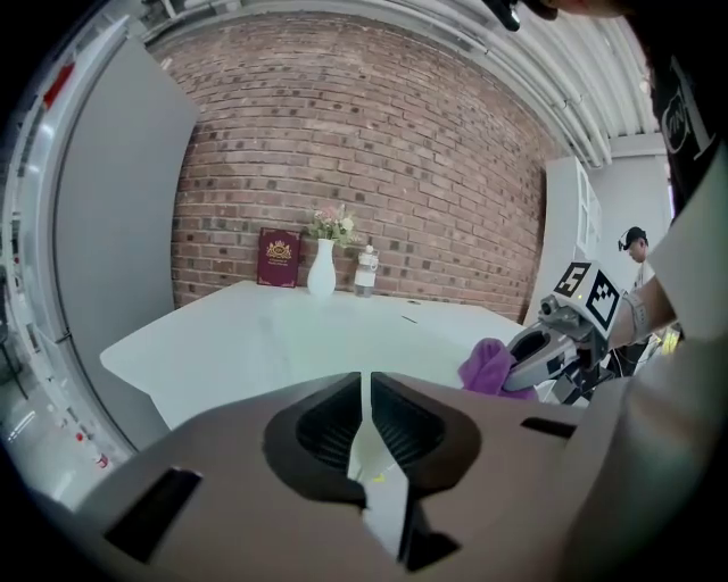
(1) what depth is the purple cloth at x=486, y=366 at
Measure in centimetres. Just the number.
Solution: 17.7
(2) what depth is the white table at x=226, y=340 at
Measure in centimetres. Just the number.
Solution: 25.6
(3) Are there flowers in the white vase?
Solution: Yes, there are flowers in the white vase.
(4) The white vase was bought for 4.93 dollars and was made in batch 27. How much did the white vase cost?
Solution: 4.93 dollars
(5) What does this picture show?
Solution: A fisheye view from a gripper shows a white table against a brick wall, with some items along its back edge and another hand-held gripper holding a purple cloth at the right.
